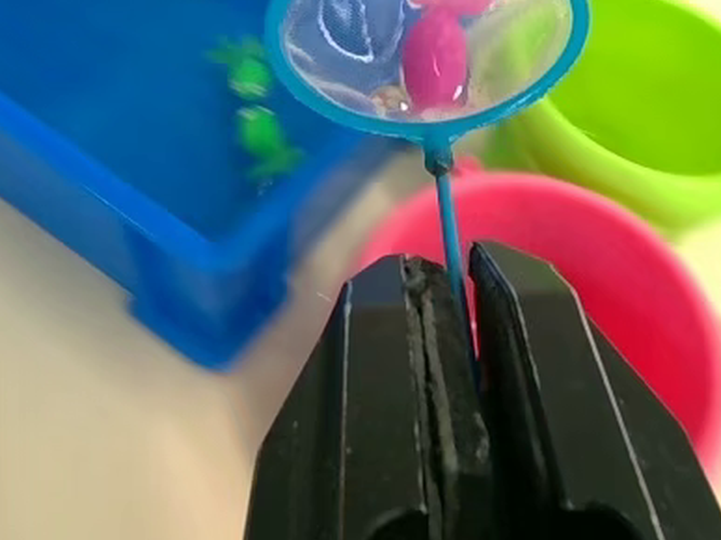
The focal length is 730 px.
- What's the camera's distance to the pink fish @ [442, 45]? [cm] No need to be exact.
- It's roughly 17 centimetres from the lens.
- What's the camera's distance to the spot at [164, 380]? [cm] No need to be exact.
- It's roughly 27 centimetres from the lens.
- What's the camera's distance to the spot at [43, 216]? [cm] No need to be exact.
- It's roughly 28 centimetres from the lens.
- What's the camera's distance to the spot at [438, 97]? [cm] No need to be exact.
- It's roughly 16 centimetres from the lens.
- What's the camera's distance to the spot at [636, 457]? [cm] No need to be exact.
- It's roughly 6 centimetres from the lens.
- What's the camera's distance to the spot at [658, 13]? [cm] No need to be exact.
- It's roughly 31 centimetres from the lens.
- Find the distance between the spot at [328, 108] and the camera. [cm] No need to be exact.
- Close to 16 centimetres.
